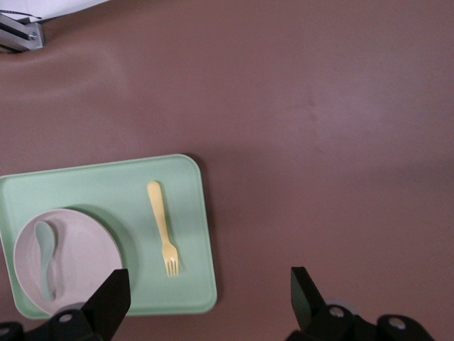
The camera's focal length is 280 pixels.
Q: How much left-right adjustment before the fingers are lined up with the fork located at (162, 227)?
A: right by 9.5 centimetres
B: left by 9.5 centimetres
A: B
Q: What is the forward (approach-axis) distance from the jaw tips to the fork located at (162, 227)?
A: 16.5 centimetres
B: 28.4 centimetres
C: 9.5 centimetres
A: B
